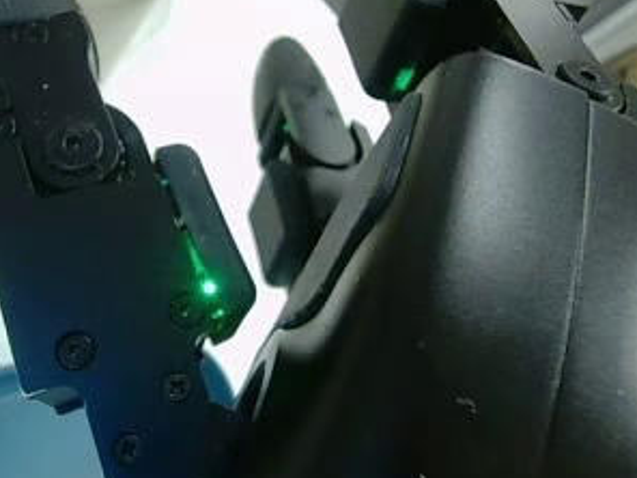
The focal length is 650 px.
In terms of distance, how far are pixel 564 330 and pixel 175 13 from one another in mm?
377

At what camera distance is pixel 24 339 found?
0.220 ft

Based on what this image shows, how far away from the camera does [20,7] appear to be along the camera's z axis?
0.262 feet

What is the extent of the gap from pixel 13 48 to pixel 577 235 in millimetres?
69

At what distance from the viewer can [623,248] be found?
0.068m

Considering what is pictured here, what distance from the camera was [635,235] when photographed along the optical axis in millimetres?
69

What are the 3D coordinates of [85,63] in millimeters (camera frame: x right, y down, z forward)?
(-30, -22, 79)

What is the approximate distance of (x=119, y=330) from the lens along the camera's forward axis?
6.9cm

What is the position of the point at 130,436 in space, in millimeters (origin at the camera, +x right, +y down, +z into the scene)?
(-19, 20, 66)

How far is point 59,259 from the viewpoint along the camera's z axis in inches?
2.75

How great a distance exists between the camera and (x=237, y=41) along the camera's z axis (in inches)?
16.60

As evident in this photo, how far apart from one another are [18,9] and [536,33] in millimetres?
70

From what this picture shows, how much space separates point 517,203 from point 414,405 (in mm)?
24

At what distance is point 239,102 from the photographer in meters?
0.397

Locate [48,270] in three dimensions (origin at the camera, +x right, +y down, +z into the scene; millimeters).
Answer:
(-30, 3, 69)

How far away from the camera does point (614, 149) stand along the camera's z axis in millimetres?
75

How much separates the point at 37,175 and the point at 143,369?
0.025 metres
